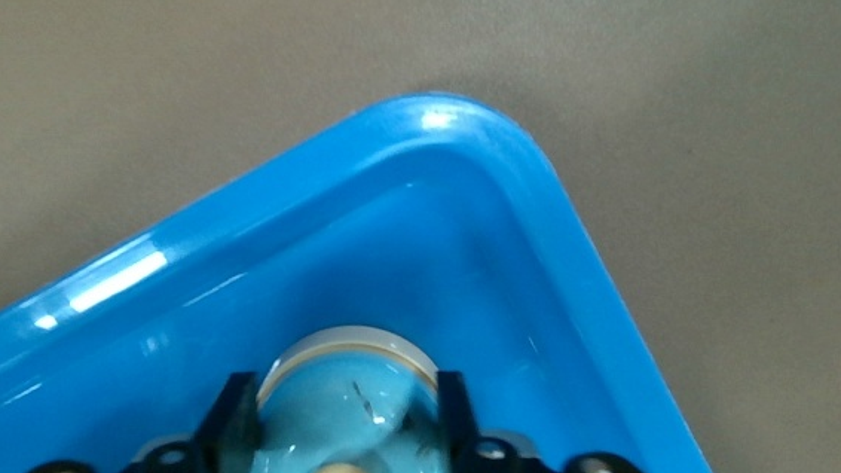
Prompt: Is the light blue bell at 349,448 positioned less than 3 centimetres from the arm's fingertips? Yes or no?
Response: Yes.

